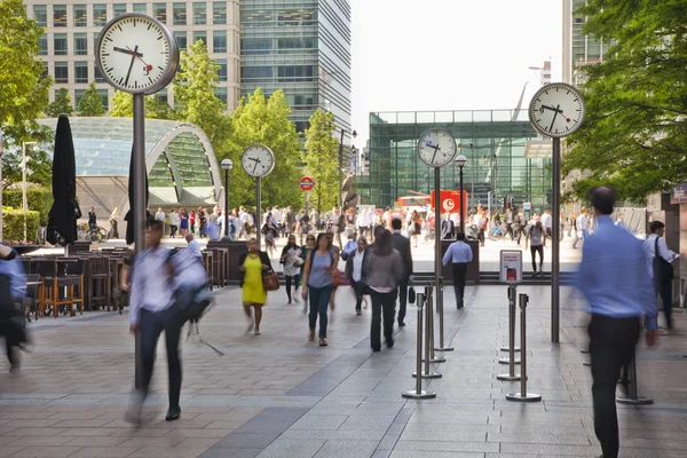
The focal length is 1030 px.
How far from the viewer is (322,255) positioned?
1465 centimetres

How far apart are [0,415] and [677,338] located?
33.3ft

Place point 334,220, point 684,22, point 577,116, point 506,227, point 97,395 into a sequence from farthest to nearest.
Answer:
point 506,227
point 334,220
point 684,22
point 577,116
point 97,395

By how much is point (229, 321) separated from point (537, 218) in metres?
18.2

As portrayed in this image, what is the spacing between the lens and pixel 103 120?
70625 mm

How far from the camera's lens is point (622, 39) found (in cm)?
2173

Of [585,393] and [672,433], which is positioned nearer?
[672,433]

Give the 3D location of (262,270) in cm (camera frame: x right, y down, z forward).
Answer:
(-125, 65, 1593)

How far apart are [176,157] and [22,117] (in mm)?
40772

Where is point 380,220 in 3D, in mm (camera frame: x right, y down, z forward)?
(1948, -450, 53875)

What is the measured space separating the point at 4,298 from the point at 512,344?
5.12 meters

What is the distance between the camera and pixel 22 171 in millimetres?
42156

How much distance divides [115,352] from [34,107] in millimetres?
23191

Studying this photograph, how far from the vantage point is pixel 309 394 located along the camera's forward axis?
9789mm

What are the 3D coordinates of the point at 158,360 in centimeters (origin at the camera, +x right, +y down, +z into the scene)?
(-231, 164, 1288)

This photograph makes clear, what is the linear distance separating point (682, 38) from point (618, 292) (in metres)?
16.1

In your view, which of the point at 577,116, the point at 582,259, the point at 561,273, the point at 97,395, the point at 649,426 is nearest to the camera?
the point at 582,259

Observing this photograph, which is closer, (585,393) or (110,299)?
(585,393)

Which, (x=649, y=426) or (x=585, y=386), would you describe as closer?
(x=649, y=426)

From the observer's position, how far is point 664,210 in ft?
67.6

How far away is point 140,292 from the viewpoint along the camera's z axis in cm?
833

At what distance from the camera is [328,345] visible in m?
14.2

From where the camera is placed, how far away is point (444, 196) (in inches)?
1924
